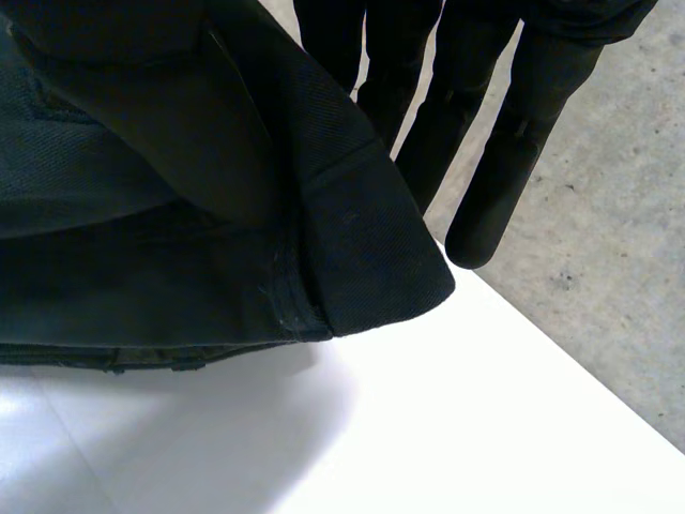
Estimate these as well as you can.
In this image, the depth of the point at (x=575, y=227) is roughly 544 mm.
The z-distance from the camera to the point at (x=554, y=164) is 546 mm.
The distance from the camera to the point at (x=610, y=103) is 508 mm.
The camera is separated from the point at (x=678, y=144) by 480 mm.
From the viewpoint of this photo, the point at (x=501, y=326) is 481 mm away.
